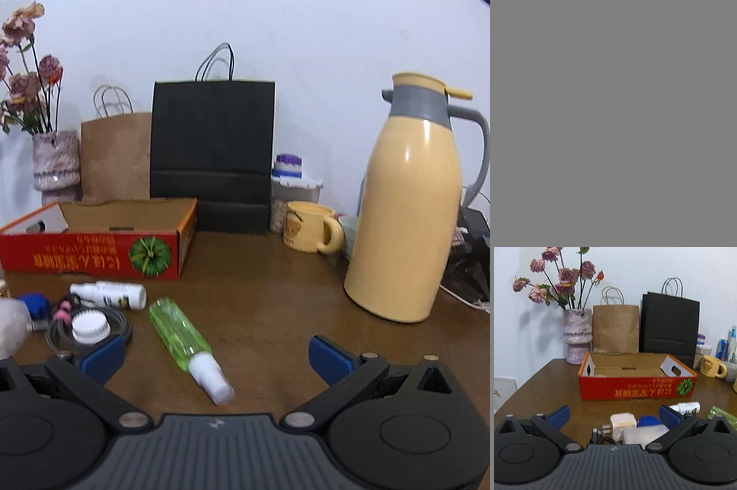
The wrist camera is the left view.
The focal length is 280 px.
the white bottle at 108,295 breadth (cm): 3.0
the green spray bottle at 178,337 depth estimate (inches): 9.5
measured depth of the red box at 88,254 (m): 0.374
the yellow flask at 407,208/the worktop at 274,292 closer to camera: yellow flask
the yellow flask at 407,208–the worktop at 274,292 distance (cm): 20.4
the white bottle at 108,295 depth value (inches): 12.1
